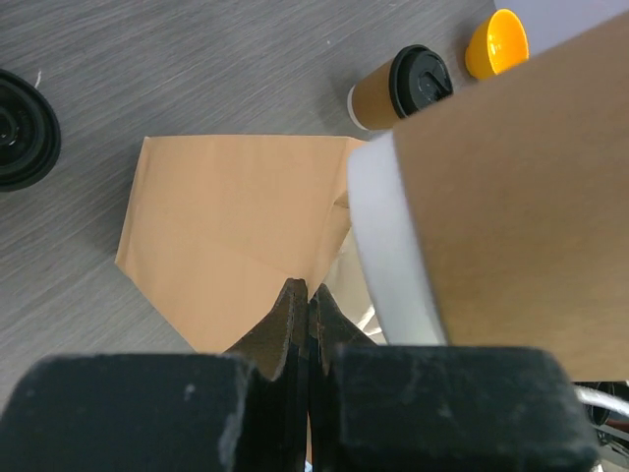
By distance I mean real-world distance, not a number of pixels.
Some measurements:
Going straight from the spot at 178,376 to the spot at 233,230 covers 0.17 m.
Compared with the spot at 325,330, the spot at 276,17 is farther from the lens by 0.34 m.
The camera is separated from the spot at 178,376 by 0.03 m.
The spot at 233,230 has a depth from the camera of 0.19 m.
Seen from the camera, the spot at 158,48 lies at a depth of 0.36 m.
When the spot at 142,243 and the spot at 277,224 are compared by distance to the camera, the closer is the spot at 277,224.
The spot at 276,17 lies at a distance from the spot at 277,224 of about 0.36 m.
